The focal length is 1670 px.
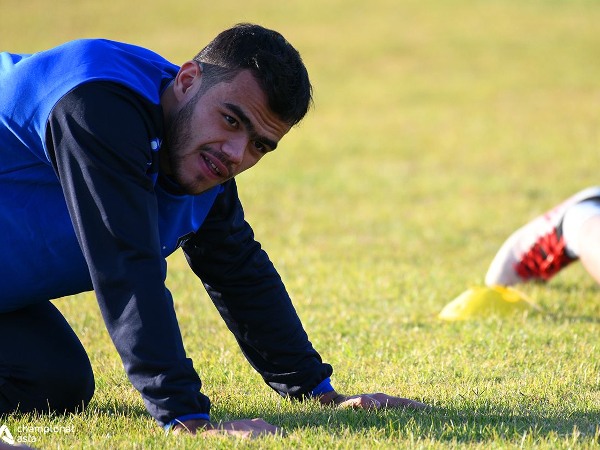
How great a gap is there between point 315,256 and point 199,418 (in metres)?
9.49

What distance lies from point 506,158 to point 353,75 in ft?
56.8

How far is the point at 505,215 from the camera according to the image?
762 inches

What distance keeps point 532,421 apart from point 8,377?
235 centimetres

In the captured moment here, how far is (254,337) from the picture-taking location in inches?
303

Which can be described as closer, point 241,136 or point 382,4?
point 241,136

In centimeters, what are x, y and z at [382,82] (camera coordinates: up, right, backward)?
(353, 206, -4154)

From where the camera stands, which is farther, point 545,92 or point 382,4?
point 382,4

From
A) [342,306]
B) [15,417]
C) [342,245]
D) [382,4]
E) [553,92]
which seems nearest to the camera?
[15,417]

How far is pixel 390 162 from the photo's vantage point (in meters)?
26.5

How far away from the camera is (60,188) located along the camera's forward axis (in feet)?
21.9

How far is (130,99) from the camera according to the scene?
608 cm

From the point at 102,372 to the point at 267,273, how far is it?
1.49m

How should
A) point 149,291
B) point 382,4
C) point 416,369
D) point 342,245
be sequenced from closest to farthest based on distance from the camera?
1. point 149,291
2. point 416,369
3. point 342,245
4. point 382,4

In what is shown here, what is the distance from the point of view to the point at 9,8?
56138 millimetres

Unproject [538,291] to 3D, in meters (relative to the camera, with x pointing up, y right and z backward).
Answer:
(-0.50, 1.80, -12.64)

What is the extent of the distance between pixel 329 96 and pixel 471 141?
10.2 meters

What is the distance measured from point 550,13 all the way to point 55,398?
53545mm

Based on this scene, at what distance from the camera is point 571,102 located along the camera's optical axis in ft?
117

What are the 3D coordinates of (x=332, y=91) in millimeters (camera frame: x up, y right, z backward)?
(3192, 790, -40064)

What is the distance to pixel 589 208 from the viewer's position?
41.4 feet

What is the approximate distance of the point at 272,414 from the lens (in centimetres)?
716
